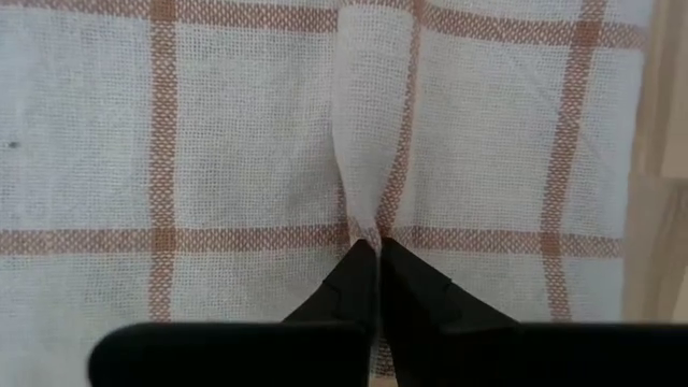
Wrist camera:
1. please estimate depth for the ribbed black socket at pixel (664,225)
not in this picture
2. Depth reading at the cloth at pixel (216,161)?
10.4 cm
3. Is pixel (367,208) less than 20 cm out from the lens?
yep
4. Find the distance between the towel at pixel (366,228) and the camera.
10.8 cm
